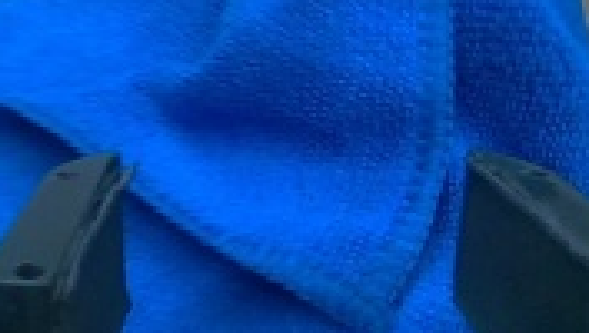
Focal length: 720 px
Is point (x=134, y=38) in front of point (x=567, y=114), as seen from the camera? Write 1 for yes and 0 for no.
0
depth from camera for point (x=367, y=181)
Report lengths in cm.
14.3
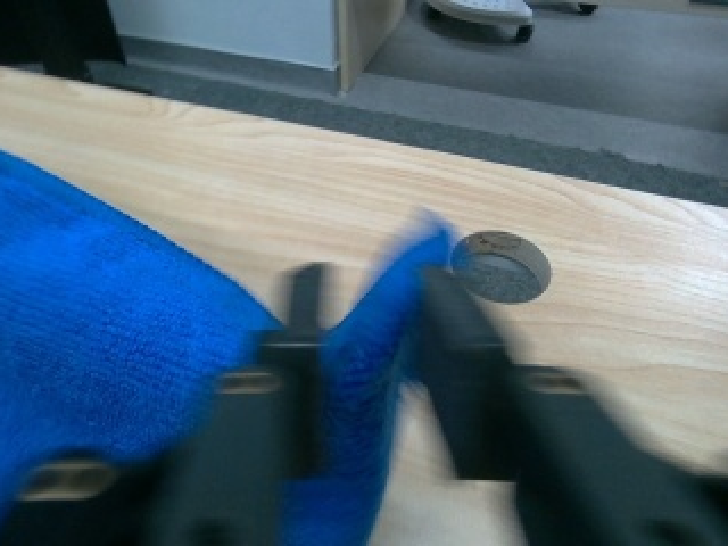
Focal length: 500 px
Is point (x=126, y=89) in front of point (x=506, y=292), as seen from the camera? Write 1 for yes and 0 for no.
0
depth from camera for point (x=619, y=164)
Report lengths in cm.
123.2
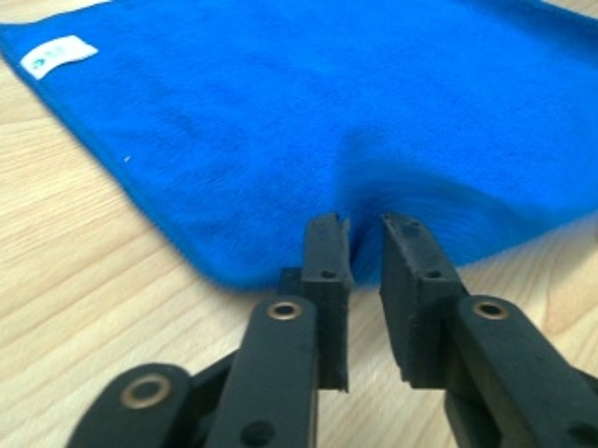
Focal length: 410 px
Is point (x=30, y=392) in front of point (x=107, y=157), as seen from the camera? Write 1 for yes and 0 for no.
1
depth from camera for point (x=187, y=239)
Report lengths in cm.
16.0
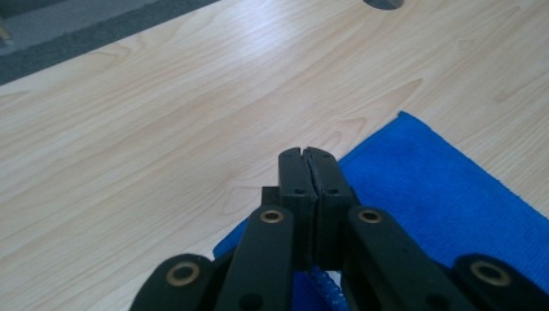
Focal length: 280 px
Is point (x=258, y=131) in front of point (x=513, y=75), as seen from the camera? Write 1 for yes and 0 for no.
1
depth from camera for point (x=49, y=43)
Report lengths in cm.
101.6
